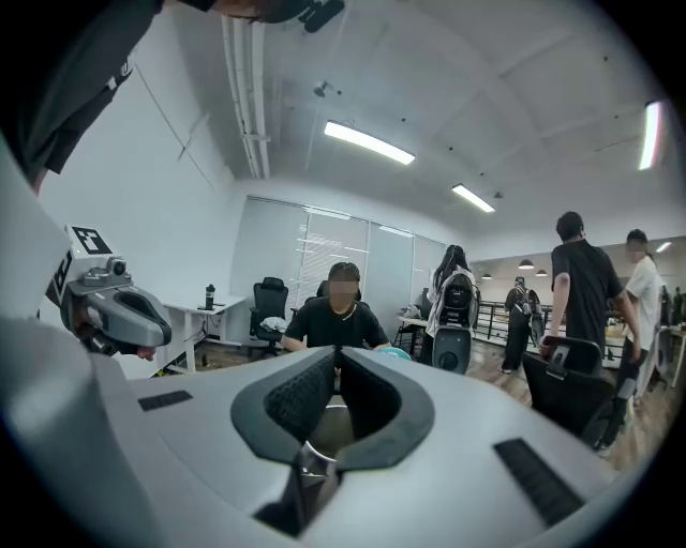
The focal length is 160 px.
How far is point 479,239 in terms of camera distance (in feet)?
12.24

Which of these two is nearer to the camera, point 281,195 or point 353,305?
point 353,305

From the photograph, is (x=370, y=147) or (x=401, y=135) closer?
(x=370, y=147)

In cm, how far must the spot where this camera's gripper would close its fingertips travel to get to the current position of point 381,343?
98.3

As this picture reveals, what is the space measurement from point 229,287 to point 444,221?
4.87 metres

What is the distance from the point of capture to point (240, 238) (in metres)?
2.39

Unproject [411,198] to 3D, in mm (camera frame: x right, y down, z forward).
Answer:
(1612, -1630, 3339)

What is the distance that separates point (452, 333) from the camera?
47.49 inches

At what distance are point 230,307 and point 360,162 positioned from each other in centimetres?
357.2

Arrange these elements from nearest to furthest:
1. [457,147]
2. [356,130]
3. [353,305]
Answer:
1. [353,305]
2. [356,130]
3. [457,147]

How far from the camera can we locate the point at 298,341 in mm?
941

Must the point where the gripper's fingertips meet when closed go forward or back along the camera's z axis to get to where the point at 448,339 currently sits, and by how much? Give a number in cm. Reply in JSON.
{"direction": "forward", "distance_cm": 111.5}

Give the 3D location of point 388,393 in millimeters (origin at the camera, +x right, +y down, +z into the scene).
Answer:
(22, 55, 61)

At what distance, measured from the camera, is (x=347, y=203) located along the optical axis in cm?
292.0

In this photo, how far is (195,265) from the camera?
161.7cm

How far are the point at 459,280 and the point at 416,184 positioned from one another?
307.1 centimetres

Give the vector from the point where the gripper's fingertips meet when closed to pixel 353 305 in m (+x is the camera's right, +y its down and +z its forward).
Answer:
(0.091, 0.172, 0.905)

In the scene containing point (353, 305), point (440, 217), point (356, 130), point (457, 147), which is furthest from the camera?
point (440, 217)

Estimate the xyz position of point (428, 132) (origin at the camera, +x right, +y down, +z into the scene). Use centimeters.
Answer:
(147.9, -232.0, 203.1)

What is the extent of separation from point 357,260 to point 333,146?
2172mm

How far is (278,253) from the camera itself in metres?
2.56

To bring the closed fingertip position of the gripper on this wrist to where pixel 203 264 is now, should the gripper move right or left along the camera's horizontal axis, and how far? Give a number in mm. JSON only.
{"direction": "left", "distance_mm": 1805}

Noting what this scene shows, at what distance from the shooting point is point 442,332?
1.26 metres

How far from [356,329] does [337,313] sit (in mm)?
160

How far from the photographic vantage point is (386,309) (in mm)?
2996

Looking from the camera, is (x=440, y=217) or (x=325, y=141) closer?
(x=325, y=141)

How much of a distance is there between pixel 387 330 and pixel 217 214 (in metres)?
3.52
